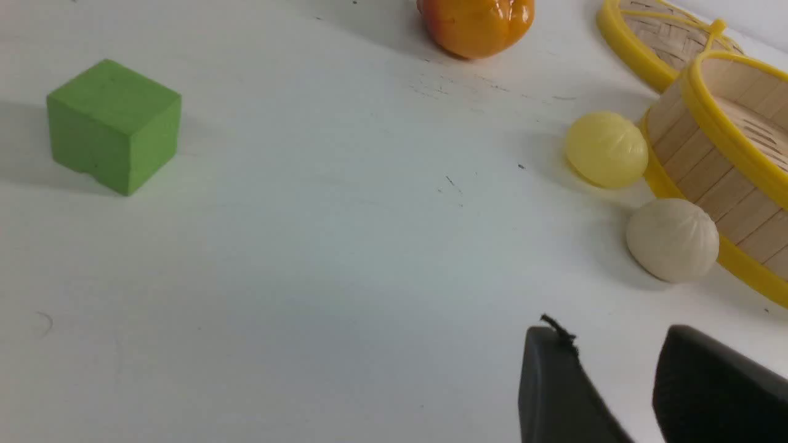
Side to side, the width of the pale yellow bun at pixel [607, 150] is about fifty-five millimetres.
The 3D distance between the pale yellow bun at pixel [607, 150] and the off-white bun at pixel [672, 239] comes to seventy millimetres.
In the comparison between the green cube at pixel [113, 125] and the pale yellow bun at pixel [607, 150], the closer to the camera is the green cube.
